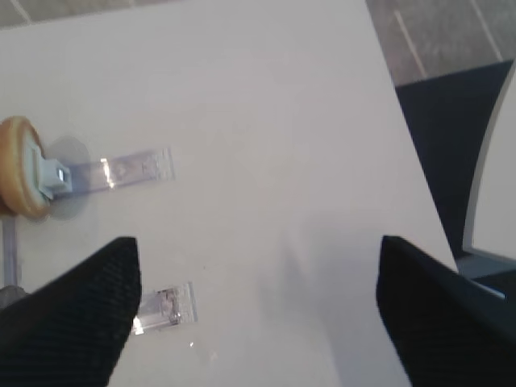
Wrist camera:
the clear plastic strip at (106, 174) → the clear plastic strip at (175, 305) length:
159 millimeters
